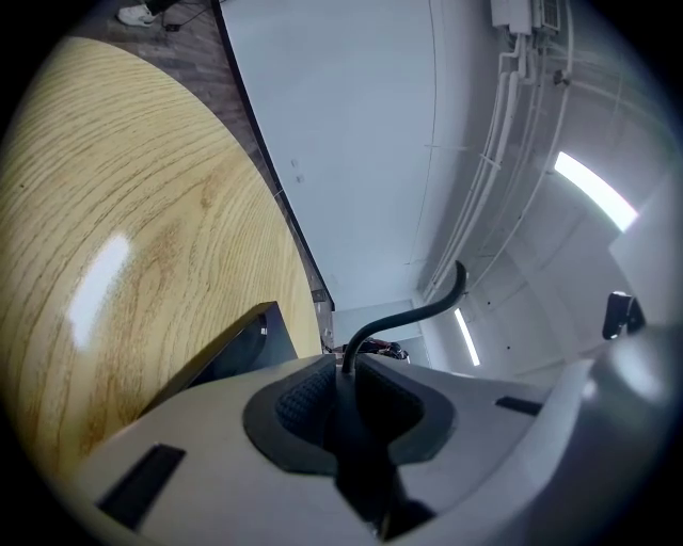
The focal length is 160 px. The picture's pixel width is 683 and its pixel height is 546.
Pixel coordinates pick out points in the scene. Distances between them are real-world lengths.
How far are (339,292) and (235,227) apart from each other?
4364mm

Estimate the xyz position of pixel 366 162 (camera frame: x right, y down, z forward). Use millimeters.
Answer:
(332, -1580, 2001)

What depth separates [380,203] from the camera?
251.7 centimetres

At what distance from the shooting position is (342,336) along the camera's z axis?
175.51 inches

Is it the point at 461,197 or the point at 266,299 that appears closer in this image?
the point at 266,299

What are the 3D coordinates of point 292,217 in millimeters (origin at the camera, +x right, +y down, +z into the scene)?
(-850, -965, 2573)

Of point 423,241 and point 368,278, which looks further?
point 368,278

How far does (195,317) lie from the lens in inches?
3.89

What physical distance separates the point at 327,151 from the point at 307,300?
7.381ft

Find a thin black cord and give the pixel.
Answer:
(410, 315)

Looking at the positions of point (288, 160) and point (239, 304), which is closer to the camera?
point (239, 304)

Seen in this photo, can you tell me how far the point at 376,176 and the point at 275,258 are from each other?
96.83 inches

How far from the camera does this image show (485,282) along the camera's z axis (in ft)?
10.348

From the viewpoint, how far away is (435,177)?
217.1 centimetres

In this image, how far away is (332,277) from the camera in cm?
394.9

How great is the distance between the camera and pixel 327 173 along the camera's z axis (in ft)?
6.858

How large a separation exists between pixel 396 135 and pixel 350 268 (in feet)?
8.868

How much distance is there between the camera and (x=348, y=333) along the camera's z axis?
4.482 metres
